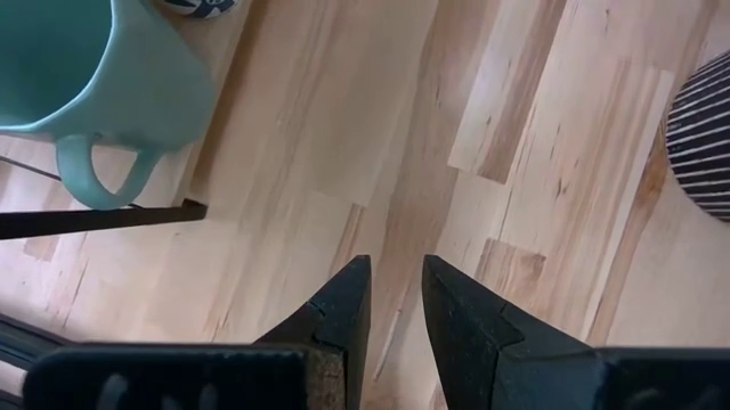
- For the teal mug located at (107, 81), what's the left/right correction for the gripper?
A) left 11 cm B) right 11 cm
- A)
- From the tips of the fingers, how far forward along the approach axis is the teal mug located at (107, 81)?
A) 4 cm B) 3 cm C) 2 cm D) 6 cm
- D)
